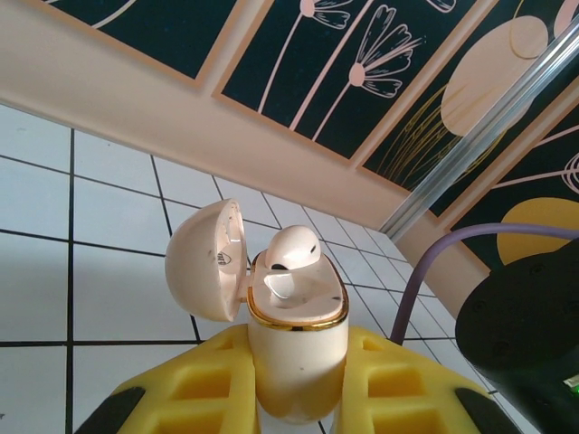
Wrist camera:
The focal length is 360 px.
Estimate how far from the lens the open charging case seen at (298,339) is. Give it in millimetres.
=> Around 67 mm.
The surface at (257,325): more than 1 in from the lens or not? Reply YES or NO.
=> YES.
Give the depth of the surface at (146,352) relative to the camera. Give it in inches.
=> Around 10.7 in.
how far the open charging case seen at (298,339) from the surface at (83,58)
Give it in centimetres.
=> Around 49.6 cm.
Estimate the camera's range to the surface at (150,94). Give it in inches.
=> Around 19.4 in.
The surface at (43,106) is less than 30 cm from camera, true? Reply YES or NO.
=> NO.
